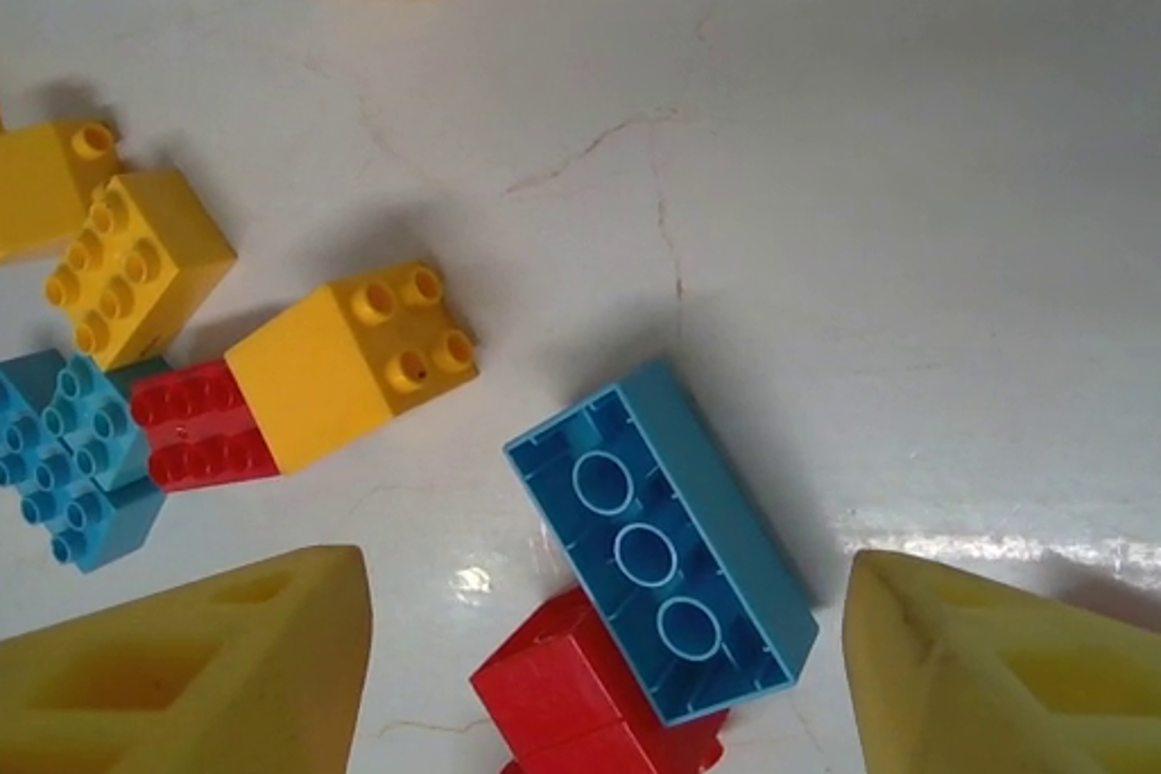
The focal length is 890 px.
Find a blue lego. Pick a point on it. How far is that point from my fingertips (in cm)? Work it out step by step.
Where the fingertips would meet: at (608, 592), depth ~ 9.4 cm
Blue lego: at (698, 596), depth ~ 16.8 cm
Ahead = object depth - fingertip depth = 16.8 - 9.4 = 7.4 cm
Right of the fingertips ~ 1.8 cm
Down from the fingertips ~ 2.7 cm
Distance = sqrt(ahead**2 + right**2 + down**2) = sqrt(7.4**2 + 1.8**2 + 2.7**2) = 8.1 cm
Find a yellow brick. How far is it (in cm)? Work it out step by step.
Position in the image: (150, 252)
Opposite edges: (75, 342), (192, 192)
Span in pixels = sqrt((192 - 75)**2 + (342 - 192)**2) = 190 px
Actual span ~ 5.2 cm
Depth = focal length * actual span / span in pixels = 890 * 5.2 / 190 = 24.4 cm
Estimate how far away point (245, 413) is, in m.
0.220
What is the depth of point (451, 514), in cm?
22.0
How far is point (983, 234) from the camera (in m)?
0.154
